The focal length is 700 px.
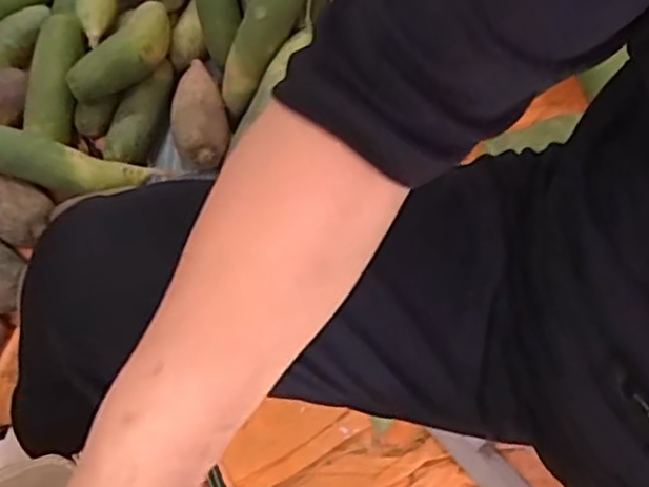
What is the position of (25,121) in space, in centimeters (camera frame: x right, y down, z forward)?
(-37.0, -15.0, 86.3)

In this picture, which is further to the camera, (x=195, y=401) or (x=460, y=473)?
(x=460, y=473)

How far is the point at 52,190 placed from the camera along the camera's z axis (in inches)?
32.61

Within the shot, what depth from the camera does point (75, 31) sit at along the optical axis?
90.1 centimetres

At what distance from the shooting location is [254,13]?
859mm

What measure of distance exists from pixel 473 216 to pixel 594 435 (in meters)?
0.148

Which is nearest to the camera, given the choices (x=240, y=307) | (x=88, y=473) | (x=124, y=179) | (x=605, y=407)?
(x=88, y=473)

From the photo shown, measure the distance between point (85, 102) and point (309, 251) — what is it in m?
0.684

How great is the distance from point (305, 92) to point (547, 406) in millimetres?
224

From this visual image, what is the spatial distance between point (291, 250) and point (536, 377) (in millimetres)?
195

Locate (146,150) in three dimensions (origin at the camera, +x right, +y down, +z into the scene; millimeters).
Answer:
(-227, -118, 891)

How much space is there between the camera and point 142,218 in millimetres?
408

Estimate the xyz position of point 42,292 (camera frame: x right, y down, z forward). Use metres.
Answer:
(-0.158, 0.028, 0.386)

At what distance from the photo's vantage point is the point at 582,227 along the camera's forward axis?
1.181 ft

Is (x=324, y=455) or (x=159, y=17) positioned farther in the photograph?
(x=159, y=17)

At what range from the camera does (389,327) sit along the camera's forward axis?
43.1 cm

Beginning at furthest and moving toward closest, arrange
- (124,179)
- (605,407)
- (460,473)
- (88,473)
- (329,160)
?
1. (124,179)
2. (460,473)
3. (605,407)
4. (329,160)
5. (88,473)

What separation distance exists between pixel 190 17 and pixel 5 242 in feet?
1.242

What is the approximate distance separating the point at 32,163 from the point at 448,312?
57.9 centimetres

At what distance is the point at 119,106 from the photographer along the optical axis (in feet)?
2.942

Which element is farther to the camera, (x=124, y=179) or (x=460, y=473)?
(x=124, y=179)

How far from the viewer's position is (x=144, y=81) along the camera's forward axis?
2.929 ft

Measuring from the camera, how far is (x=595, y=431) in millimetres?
359
